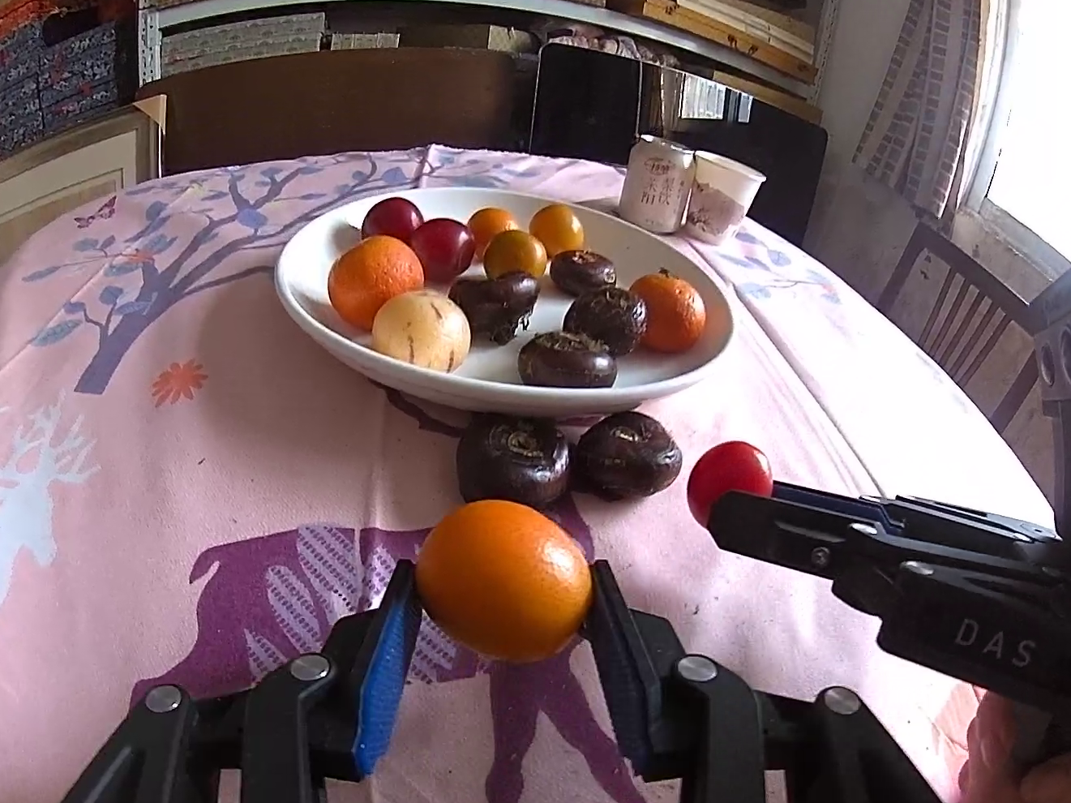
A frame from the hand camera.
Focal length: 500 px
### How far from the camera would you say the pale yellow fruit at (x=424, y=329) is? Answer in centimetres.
19 cm

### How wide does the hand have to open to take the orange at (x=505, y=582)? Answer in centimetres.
4 cm

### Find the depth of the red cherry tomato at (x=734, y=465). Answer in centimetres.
14 cm

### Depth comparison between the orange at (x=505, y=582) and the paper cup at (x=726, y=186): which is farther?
the paper cup

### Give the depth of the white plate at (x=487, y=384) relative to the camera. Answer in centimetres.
17 cm

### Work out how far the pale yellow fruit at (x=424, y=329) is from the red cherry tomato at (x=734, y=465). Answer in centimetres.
13 cm

